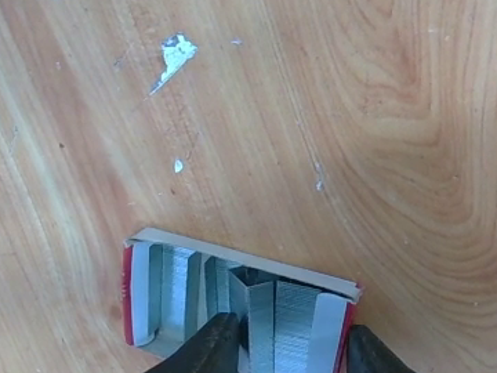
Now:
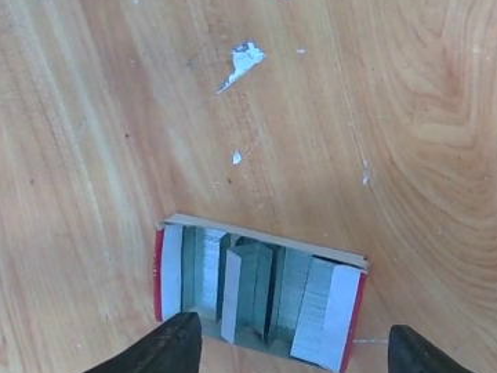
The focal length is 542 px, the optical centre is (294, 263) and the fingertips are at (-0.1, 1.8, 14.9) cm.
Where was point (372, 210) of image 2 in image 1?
[329, 219]
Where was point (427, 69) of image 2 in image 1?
[378, 55]
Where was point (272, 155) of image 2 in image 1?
[216, 161]
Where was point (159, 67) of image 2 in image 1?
[86, 68]
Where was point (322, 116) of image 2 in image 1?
[265, 115]
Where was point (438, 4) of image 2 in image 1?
out of view
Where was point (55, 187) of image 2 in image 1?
out of view
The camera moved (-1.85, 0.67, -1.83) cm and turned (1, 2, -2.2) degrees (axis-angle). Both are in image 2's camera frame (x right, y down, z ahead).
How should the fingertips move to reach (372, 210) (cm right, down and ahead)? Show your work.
Match in image 1: (329, 219)
Lens distortion: small
With the camera's turn undone = (329, 219) rotated by (-1, -2, 2.2) degrees = (311, 230)
Shift in x = 311 - 372 = -61 px
Pixels from centre = 311 - 294 = 17 px
Depth = (focal length * move right - pixels from centre * move ahead) / shift = (542 * (-1.85) - 17 * (-1.83)) / (-61) = (-1002.7 - (-31.11)) / (-61) = -971.59 / (-61) = 15.9 cm
Right of the camera = (x - centre x) * depth / focal length = (372 - 294) * 15.9 / 542 = 2.3 cm
Down from the camera = (y - centre y) * depth / focal length = (210 - 263) * 15.9 / 542 = -1.6 cm
From the fingertips = (right, down, depth) - fingertips = (2.3, -1.6, 15.9) - (-0.1, 1.8, 14.9) = (2.4, -3.4, 1.0) cm
Between the fingers? no
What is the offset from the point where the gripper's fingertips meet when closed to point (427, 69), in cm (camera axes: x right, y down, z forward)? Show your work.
Match in image 1: (378, 55)
Lens distortion: small
With the camera's turn undone = (378, 55) rotated by (-1, -2, 2.2) degrees = (366, 70)
Shift in x = 366 - 427 = -61 px
Pixels from centre = 366 - 294 = 72 px
Depth = (focal length * move right - pixels from centre * move ahead) / shift = (542 * (-1.85) - 72 * (-1.83)) / (-61) = (-1002.7 - (-131.76)) / (-61) = -870.94 / (-61) = 14.3 cm
Right of the camera = (x - centre x) * depth / focal length = (427 - 294) * 14.3 / 542 = 3.5 cm
Down from the camera = (y - centre y) * depth / focal length = (69 - 263) * 14.3 / 542 = -5.1 cm
From the fingertips = (right, down, depth) - fingertips = (3.5, -5.1, 14.3) - (-0.1, 1.8, 14.9) = (3.6, -6.9, -0.6) cm
Between the fingers? no
